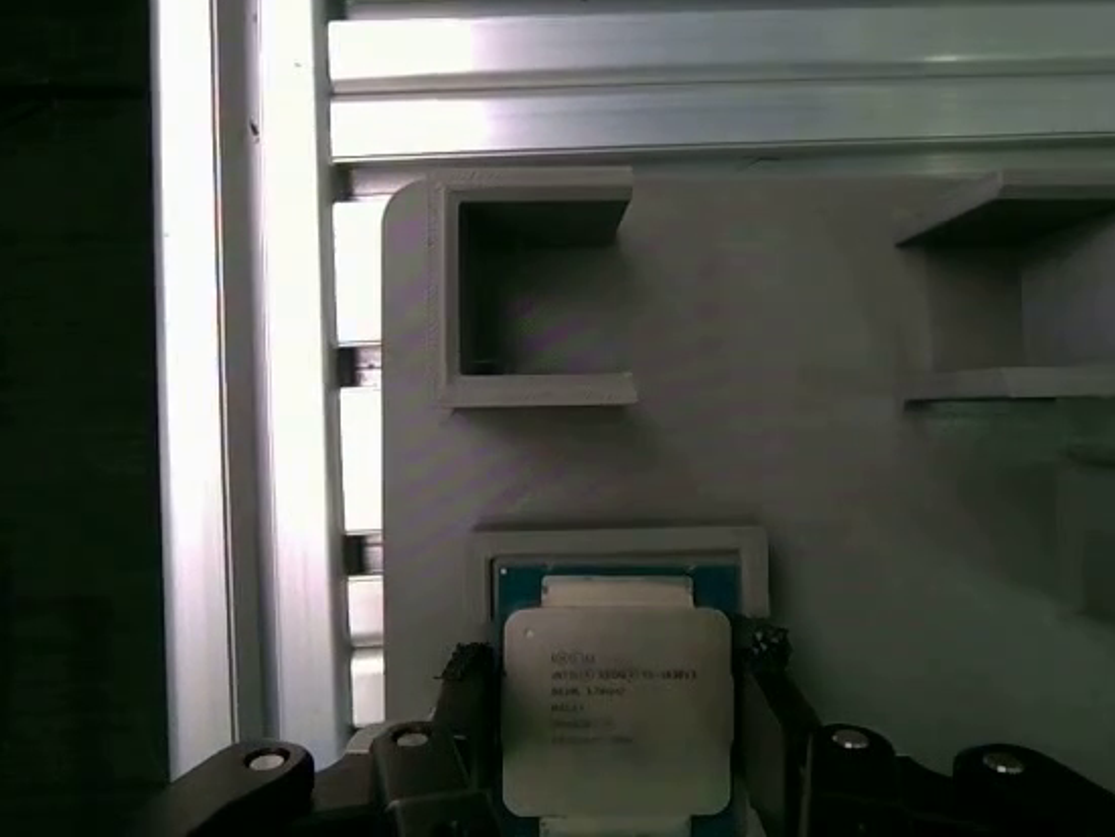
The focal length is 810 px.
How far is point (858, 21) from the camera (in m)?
0.180
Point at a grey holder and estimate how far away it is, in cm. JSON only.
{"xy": [1057, 278], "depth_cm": 15.7}
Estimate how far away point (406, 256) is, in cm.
16.8
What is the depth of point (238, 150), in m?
0.174
